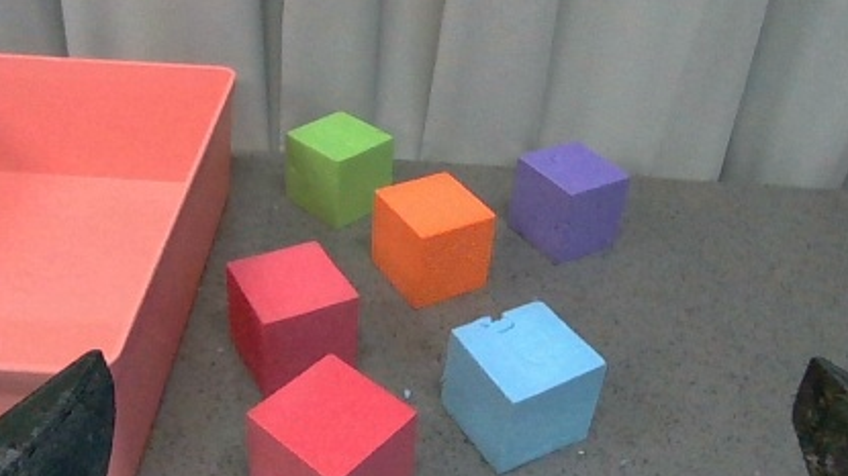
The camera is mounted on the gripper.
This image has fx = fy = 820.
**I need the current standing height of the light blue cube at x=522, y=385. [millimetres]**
60

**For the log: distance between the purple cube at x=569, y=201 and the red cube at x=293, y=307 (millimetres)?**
229

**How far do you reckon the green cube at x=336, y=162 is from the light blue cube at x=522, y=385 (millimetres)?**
243

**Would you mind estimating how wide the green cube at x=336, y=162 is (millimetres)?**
81

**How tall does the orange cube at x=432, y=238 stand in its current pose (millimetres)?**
63

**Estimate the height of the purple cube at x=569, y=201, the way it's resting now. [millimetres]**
64

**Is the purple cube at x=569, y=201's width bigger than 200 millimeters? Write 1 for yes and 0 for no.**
0

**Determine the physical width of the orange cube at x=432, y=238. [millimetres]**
91

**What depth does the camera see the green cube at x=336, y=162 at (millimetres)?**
594

